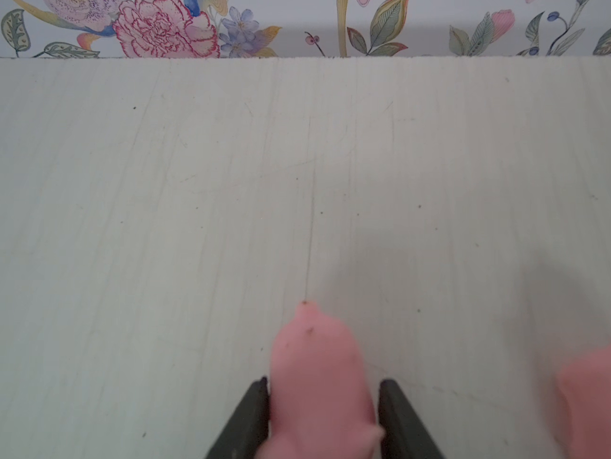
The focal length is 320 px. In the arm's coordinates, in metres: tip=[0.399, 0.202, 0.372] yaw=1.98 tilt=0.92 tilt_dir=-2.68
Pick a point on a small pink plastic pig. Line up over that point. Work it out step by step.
Small pink plastic pig: pixel (328, 433)
Spot straight below the gripper: (317, 396)
Offset right in the picture ~ 0.004 m
Offset up in the picture ~ -0.007 m
Picture right, in the arm's axes = (cos(yaw), sin(yaw)) = (cos(1.98), sin(1.98)) = (-0.398, 0.917)
Picture up, in the arm's axes = (-sin(yaw), cos(yaw)) = (-0.917, -0.398)
Move = offset right * picture right + offset up * picture up = 0.004 * (-0.398, 0.917) + (-0.007) * (-0.917, -0.398) = (0.005, 0.006) m
Target = tip + move = (0.399, 0.202) + (0.005, 0.006) = (0.404, 0.208) m
Length of the move = sqrt(0.005**2 + 0.006**2) = 0.008 m
Lined up already (within 0.02 m)? 0.008 < 0.02, so yes
